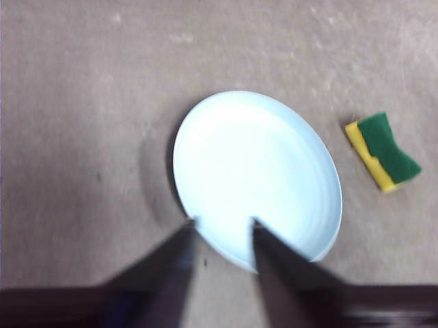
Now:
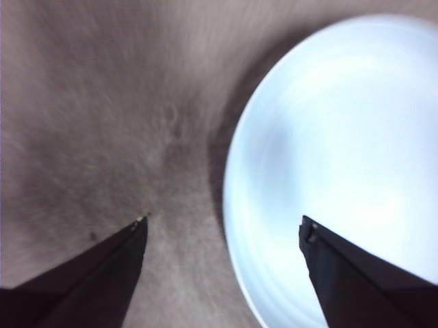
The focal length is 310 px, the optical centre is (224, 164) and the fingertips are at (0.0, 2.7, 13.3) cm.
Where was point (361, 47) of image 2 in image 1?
[235, 106]
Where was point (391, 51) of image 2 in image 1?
[251, 109]
